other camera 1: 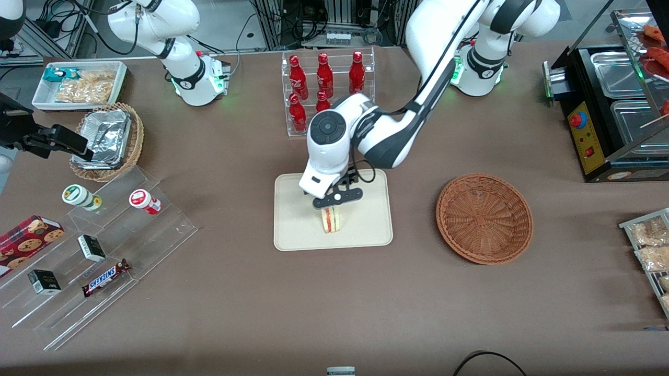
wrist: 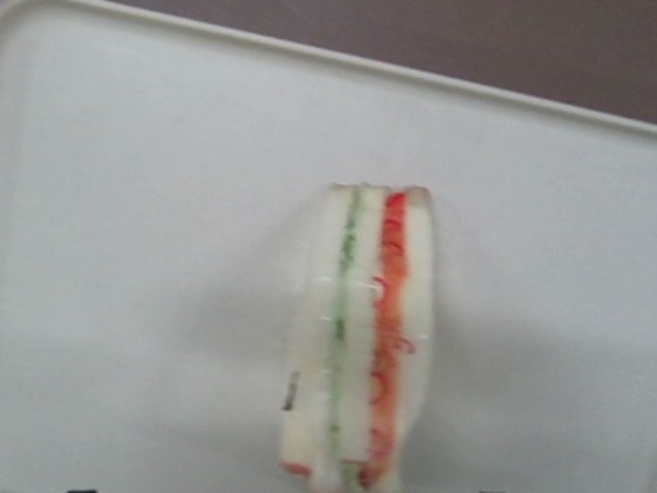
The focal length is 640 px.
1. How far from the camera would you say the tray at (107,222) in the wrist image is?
30.9cm
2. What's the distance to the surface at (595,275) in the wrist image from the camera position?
31.0cm
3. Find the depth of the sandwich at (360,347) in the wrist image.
25.1cm
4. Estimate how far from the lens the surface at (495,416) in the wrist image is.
31.8cm
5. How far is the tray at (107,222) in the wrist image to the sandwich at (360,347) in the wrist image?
14.2cm
